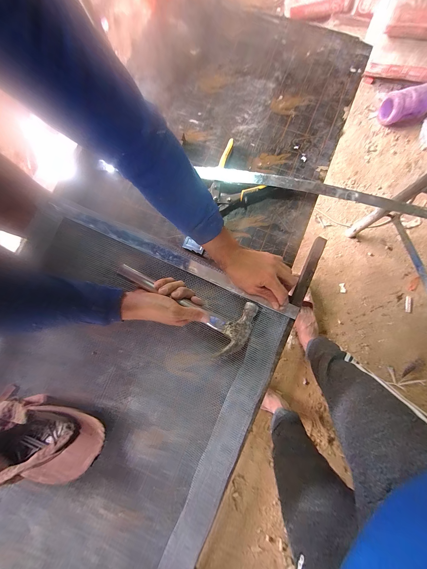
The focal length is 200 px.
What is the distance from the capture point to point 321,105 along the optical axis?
513 millimetres

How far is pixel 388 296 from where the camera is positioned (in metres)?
1.025

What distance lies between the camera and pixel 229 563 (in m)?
0.898

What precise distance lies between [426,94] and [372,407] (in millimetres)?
1700

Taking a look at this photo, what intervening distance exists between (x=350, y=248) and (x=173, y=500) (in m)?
1.226

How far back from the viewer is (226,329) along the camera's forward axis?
40.2 centimetres

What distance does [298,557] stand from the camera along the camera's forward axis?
36.4 cm

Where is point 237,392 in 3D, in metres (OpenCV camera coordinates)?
(0.050, 0.221, 0.414)

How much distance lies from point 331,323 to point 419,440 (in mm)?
744

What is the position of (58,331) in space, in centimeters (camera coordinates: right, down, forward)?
(-35.6, 10.8, 46.6)

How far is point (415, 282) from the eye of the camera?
1022 millimetres

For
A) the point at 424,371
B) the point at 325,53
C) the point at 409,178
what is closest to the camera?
the point at 325,53

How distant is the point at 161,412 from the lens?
0.437 metres

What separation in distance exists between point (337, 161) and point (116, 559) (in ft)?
5.674

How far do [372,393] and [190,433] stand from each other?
0.385 m

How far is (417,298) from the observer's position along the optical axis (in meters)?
1.021

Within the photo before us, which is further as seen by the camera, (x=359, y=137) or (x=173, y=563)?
(x=359, y=137)

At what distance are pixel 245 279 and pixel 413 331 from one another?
111.3 centimetres

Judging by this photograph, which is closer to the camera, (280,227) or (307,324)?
(280,227)

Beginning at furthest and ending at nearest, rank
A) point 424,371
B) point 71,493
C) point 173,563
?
point 424,371
point 71,493
point 173,563

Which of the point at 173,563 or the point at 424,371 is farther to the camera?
the point at 424,371

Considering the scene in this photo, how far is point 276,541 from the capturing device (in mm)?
894

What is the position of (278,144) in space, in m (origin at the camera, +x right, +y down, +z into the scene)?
(0.161, -0.347, 0.500)
